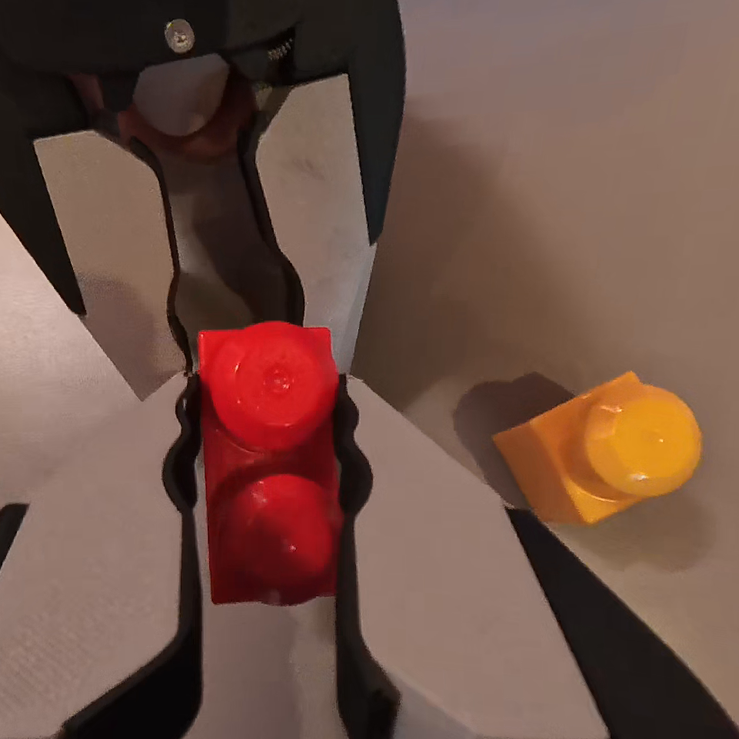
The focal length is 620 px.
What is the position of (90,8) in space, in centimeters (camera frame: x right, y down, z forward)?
(-5.5, -6.8, 12.0)

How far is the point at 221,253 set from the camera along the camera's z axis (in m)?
0.22

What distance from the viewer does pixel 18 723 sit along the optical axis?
55 millimetres

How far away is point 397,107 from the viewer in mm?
155

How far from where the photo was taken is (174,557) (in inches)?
3.09

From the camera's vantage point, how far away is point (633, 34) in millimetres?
246

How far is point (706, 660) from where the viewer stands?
0.20 m

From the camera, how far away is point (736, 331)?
225 millimetres

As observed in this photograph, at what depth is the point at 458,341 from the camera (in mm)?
217

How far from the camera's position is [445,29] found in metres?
0.24
